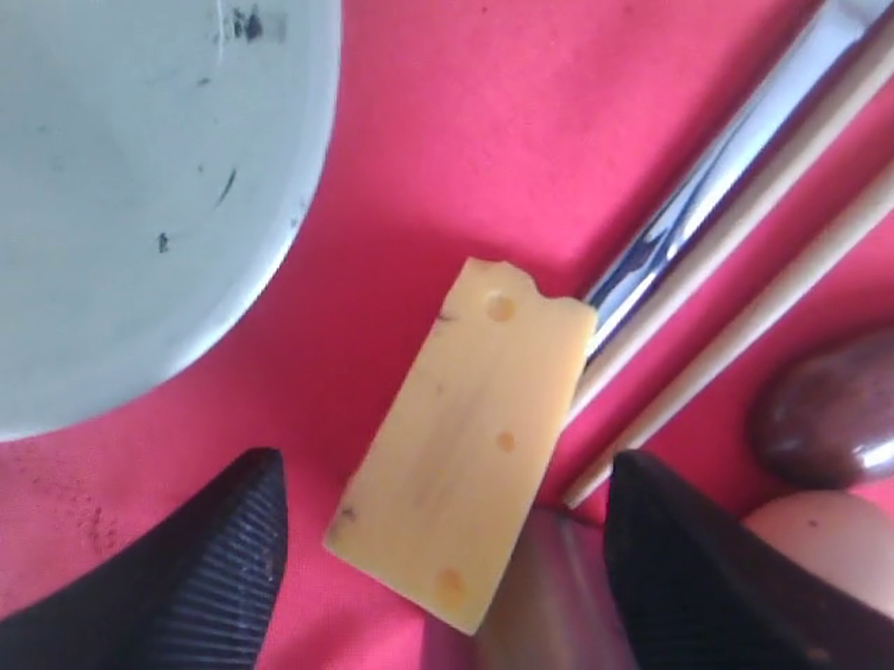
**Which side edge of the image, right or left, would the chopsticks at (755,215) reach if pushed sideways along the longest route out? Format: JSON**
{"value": "left"}

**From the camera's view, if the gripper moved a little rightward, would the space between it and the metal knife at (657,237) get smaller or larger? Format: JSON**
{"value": "smaller"}

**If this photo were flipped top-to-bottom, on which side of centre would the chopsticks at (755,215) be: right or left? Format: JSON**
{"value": "right"}

